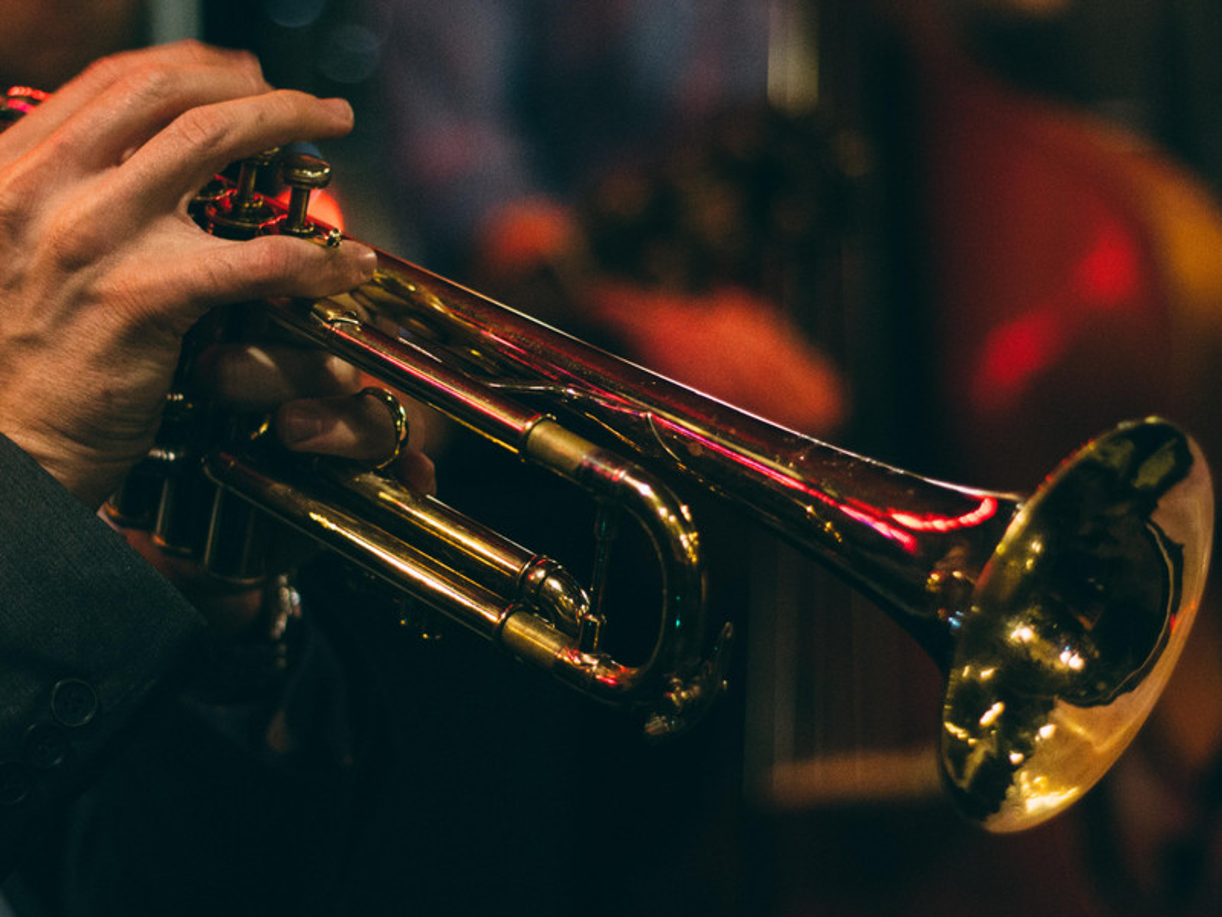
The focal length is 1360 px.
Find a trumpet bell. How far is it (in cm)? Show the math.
Pixel: (1076, 625)
Edge pixels: (981, 821), (1173, 427)
Span in pixels = √((1173 − 981)² + (821 − 427)²) = 438 px
Real span ≈ 12.2 cm
Depth = focal length × real span / span in pixels = 1360 × 12.2 / 438 = 37.9 cm
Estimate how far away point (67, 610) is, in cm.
34.1
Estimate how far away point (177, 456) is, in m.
0.399
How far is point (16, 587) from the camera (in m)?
0.333
